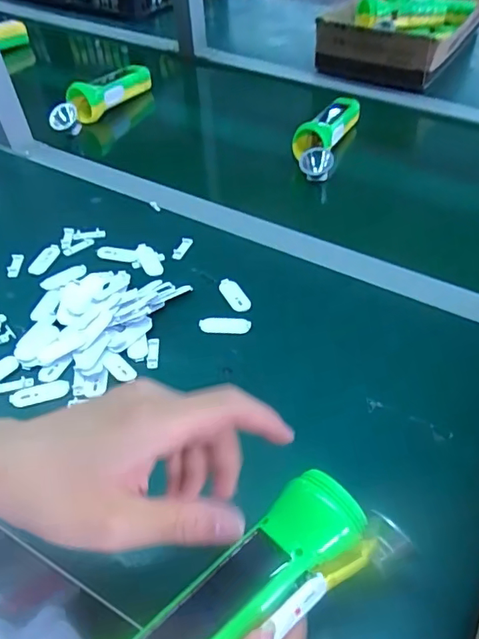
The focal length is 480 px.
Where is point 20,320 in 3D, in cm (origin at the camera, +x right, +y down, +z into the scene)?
(-22.1, 0.7, 51.0)

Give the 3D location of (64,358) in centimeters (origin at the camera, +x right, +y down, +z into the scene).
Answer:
(-16.4, 4.2, 46.3)

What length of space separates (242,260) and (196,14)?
953 mm

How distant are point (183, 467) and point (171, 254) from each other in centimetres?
35.7

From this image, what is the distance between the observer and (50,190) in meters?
0.728

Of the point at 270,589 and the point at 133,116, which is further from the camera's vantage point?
the point at 133,116

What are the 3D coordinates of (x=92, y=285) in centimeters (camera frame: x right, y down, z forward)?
(-15.1, -2.9, 52.3)

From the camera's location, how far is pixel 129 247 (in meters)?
0.589

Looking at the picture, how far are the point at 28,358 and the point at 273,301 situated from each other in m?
0.250

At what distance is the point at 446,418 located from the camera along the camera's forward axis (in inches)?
15.50

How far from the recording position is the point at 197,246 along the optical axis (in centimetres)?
60.3

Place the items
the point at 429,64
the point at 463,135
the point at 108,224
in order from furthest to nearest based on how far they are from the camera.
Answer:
the point at 429,64 → the point at 463,135 → the point at 108,224

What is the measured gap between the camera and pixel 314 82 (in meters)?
1.000

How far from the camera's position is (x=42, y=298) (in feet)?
1.741

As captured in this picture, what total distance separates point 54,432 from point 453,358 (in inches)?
14.31

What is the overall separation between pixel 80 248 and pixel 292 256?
25.2 cm

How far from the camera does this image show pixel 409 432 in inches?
15.65

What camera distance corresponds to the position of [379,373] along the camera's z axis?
1.473ft

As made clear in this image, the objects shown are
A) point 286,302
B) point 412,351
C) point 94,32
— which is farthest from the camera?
point 94,32

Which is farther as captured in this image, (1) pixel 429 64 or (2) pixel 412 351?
(1) pixel 429 64

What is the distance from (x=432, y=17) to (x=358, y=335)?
825 millimetres

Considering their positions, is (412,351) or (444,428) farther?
(412,351)

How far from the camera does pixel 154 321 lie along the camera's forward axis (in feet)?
1.644
